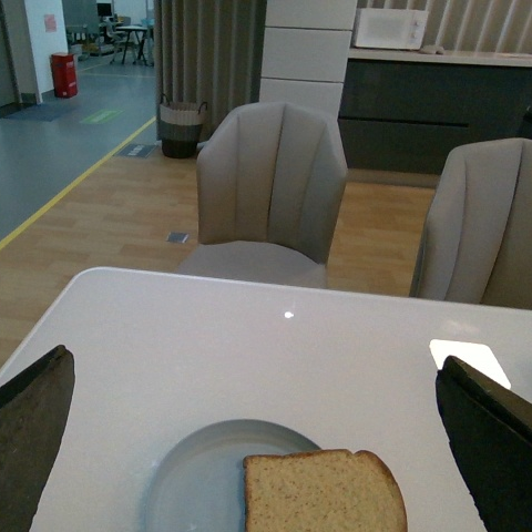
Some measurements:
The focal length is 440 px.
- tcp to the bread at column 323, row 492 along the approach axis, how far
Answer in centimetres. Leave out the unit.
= 16.5
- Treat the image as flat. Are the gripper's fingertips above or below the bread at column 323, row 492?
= above
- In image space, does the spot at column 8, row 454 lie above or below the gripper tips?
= below
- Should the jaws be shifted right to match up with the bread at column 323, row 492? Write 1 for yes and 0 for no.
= 1
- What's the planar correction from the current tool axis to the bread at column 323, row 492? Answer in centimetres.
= 9.0 right, then 30.0 down
